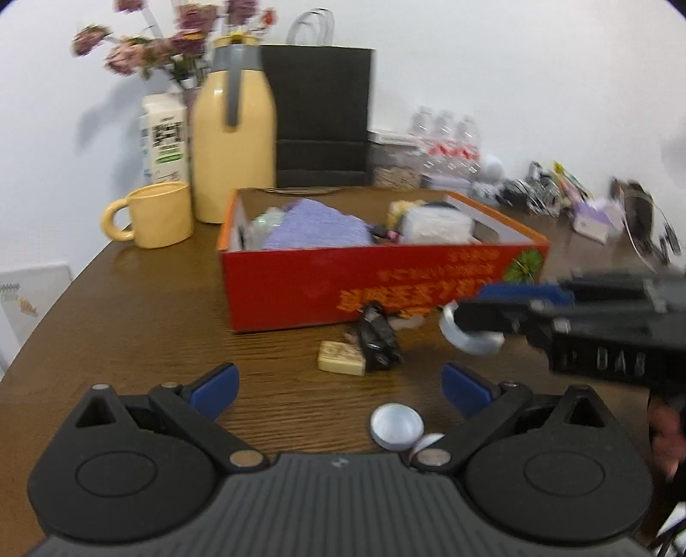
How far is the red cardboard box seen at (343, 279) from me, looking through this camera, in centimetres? 24.4
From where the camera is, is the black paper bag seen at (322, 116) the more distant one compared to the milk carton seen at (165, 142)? Yes.
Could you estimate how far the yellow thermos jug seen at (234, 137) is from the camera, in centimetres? 41.8
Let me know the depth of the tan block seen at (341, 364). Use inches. 8.5
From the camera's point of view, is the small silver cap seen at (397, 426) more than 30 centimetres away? No.
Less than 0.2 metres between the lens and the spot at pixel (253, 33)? No.
